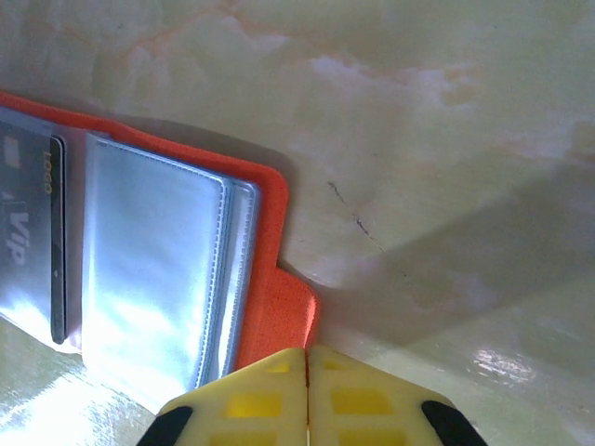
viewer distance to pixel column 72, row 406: 7.2 in
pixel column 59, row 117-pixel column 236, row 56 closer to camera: pixel column 236, row 56
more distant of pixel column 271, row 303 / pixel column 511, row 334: pixel column 271, row 303
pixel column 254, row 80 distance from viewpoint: 4.1 in
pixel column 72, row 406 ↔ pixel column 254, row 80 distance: 7.3 in
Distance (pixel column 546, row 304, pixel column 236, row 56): 4.1 in
